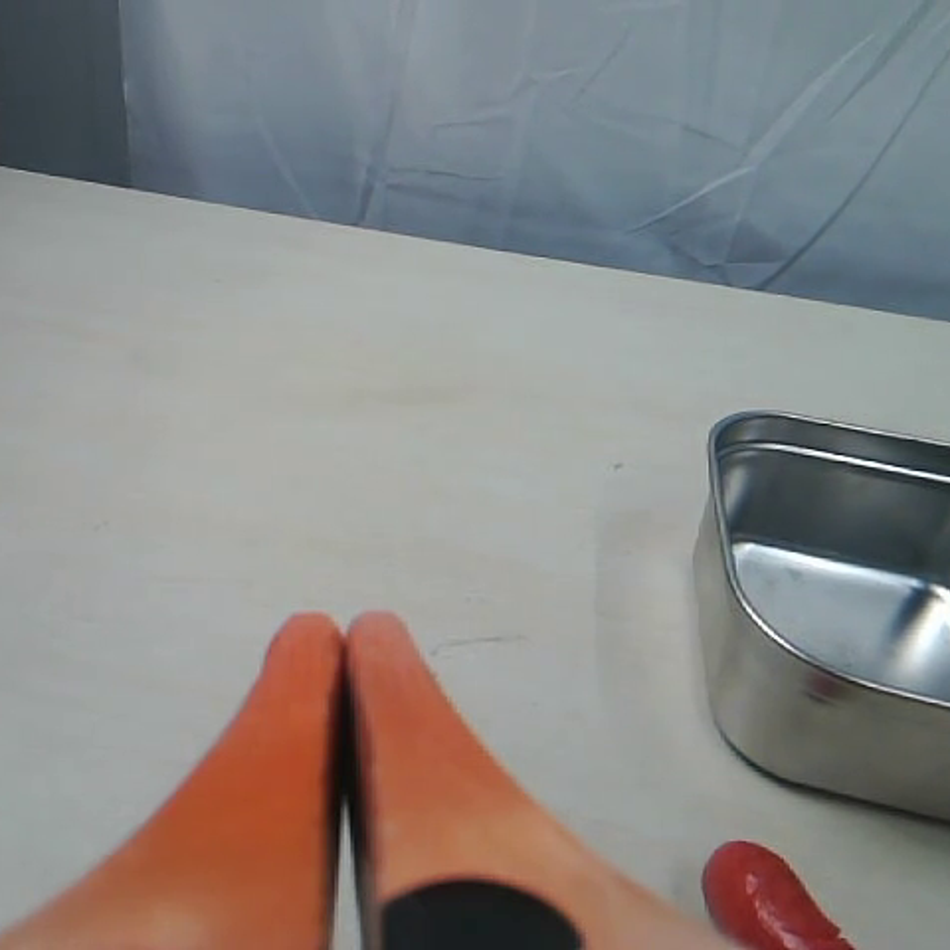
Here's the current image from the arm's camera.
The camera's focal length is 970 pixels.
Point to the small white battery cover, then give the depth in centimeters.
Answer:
Not in view.
Could you tell me how far to the left or right the sausage near (770, 901) is from the fingers?
Answer:
Right by 11.7cm.
